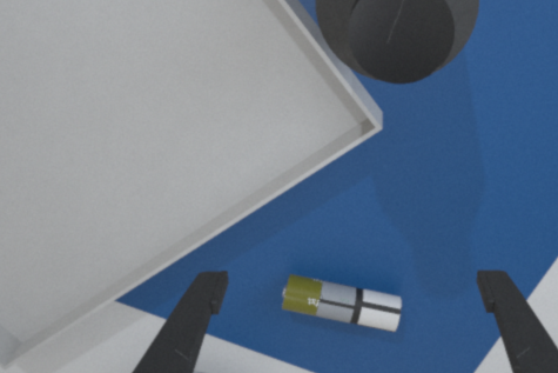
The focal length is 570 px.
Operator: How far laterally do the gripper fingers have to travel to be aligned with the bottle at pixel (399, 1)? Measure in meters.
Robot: 0.013 m right
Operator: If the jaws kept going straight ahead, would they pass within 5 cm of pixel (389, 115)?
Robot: yes
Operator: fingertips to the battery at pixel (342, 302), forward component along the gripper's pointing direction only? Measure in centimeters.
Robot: 11.3 cm
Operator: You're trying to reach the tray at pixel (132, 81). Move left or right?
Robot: left
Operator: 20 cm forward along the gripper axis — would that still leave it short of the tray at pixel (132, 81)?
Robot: no
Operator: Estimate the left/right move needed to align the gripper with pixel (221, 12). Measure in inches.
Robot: 2.6 in left
